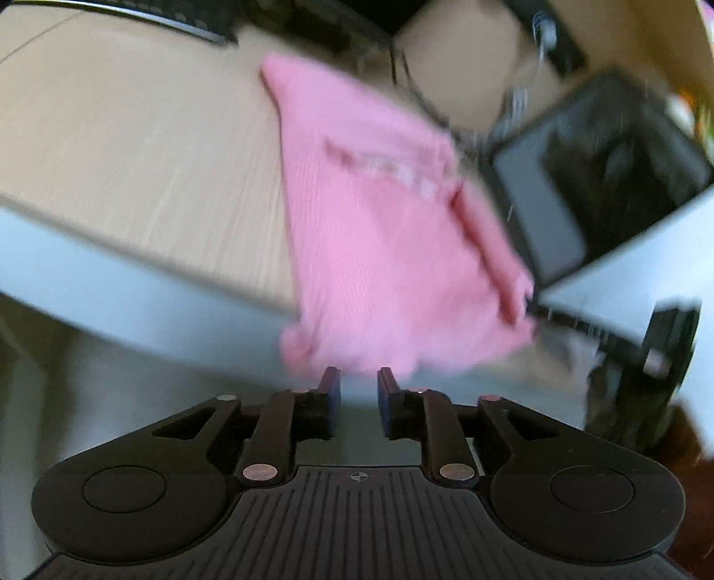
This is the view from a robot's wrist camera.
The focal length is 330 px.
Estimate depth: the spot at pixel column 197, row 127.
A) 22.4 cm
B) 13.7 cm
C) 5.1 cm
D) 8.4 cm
A
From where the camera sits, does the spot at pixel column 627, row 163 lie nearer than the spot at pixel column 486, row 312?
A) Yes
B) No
B
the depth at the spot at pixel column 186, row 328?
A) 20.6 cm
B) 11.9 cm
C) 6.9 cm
A
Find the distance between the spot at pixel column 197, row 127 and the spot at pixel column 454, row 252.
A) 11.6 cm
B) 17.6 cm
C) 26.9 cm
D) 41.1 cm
C
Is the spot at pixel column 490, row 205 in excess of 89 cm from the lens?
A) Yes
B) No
B
